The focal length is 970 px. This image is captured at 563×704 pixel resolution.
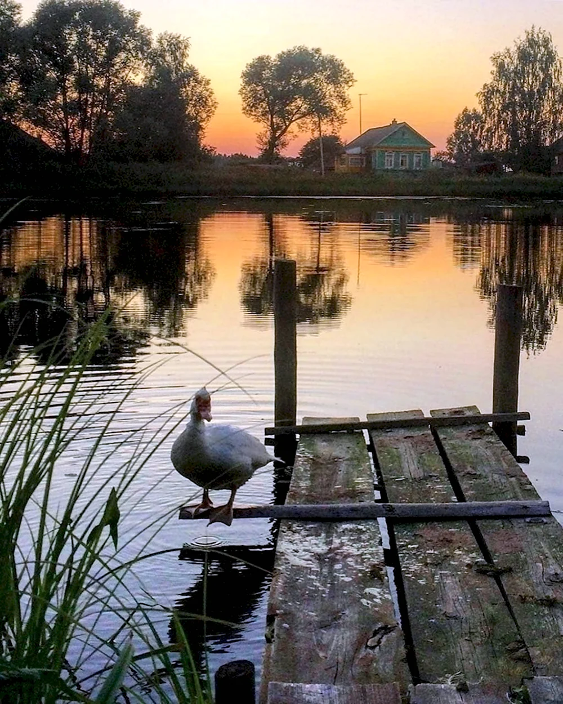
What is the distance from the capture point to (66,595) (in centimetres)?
279

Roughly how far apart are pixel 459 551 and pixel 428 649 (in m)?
1.32

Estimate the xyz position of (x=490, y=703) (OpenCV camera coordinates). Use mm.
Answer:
(873, 1470, 4047)

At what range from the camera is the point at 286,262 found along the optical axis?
32.3 feet

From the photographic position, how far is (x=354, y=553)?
5.83m

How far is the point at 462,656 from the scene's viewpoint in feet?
14.9

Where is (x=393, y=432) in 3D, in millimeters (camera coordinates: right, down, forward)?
(1060, 763, 9125)

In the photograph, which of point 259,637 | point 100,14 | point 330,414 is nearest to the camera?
point 259,637

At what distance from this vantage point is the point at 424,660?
14.9ft

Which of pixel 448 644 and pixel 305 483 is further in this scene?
pixel 305 483

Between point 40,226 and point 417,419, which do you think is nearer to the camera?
point 417,419

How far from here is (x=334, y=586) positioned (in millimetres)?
5309

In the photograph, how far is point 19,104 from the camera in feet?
243

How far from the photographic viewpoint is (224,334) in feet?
53.0

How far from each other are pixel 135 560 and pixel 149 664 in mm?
2715

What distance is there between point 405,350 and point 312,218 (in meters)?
35.9

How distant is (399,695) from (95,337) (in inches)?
83.2

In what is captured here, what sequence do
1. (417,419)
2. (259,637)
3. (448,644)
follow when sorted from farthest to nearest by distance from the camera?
(417,419), (259,637), (448,644)

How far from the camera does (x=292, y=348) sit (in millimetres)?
9852

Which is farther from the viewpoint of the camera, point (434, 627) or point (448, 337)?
point (448, 337)

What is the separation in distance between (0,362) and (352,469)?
510 centimetres

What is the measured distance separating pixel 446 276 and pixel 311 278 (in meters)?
3.98

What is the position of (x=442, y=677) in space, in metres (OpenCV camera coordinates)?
(0.73, 1.47, 4.38)
